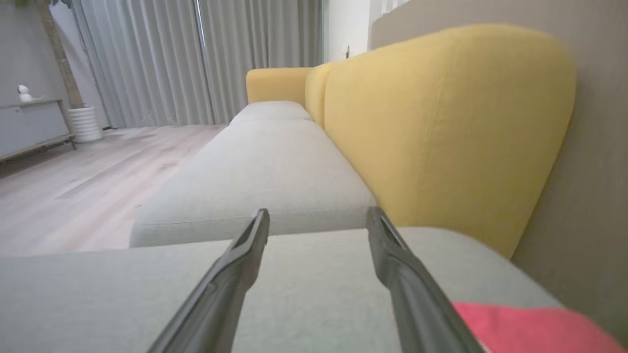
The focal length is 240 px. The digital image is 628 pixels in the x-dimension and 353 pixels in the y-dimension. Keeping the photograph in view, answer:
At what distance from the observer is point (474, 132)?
413mm

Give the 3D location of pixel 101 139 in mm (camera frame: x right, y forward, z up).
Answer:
(-2379, 2634, 631)

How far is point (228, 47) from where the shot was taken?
117.72 inches

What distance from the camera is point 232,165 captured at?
68.0 cm

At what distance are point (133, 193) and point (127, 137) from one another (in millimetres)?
1847

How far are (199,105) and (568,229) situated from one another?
12.061 feet

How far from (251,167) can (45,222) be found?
3.988ft

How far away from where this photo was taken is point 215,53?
3002 mm

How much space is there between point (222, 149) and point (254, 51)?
280.4cm

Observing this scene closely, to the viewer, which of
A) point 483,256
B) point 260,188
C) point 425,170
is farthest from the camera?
point 260,188

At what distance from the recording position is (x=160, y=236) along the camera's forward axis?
47.6cm

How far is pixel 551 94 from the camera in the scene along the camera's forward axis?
39.7 cm

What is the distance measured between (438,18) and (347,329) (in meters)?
1.018

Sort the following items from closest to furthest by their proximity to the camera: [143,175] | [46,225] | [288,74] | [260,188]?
1. [260,188]
2. [46,225]
3. [143,175]
4. [288,74]

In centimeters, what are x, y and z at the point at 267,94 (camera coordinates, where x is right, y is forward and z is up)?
(-49.4, 252.0, 106.5)

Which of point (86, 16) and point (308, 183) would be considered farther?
point (86, 16)

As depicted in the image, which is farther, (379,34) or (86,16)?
(86,16)

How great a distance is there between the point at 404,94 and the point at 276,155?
0.416m

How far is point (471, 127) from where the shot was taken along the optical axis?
0.409 m

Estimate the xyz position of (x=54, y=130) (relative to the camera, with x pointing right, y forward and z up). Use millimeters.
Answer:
(-2316, 2048, 586)

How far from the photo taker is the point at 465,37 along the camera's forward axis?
0.384m

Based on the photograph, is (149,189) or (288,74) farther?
(288,74)

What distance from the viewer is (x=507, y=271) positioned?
0.317 m
